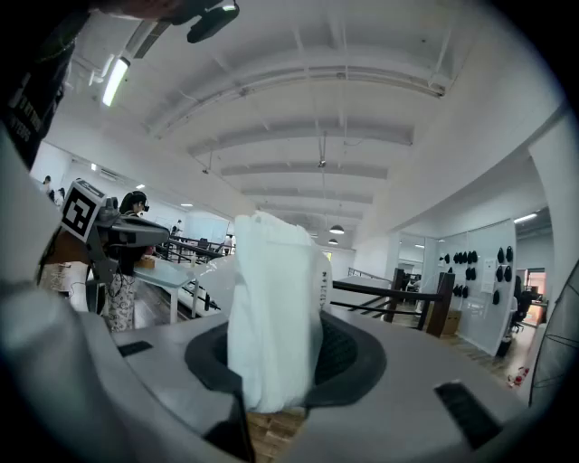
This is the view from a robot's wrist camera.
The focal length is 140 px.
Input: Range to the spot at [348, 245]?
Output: Looks like 6580 millimeters.
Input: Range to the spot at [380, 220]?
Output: Looks like 3468 millimeters.
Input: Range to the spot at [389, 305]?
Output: Looks like 2067 millimeters.
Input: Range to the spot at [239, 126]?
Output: Looks like 2318 millimeters.
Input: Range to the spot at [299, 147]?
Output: Looks like 2854 millimeters.
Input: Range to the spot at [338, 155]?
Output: Looks like 2847 millimeters.
